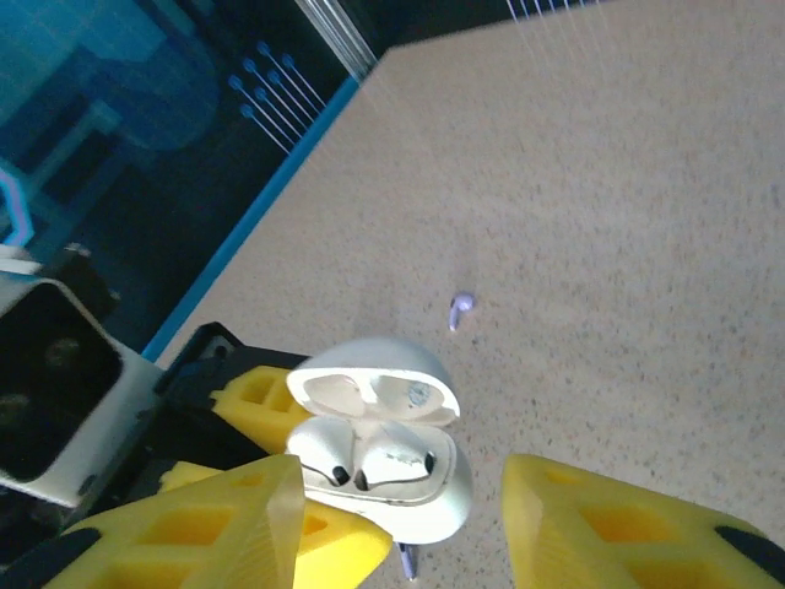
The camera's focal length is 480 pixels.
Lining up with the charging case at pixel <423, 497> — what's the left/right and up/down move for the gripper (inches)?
0.2 inches to the right / 0.4 inches down
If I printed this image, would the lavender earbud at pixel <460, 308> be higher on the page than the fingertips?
yes
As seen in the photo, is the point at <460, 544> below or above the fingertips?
below
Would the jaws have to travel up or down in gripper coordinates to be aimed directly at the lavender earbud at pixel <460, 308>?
down
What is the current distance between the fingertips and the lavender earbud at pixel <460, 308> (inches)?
roughly 12.2 inches
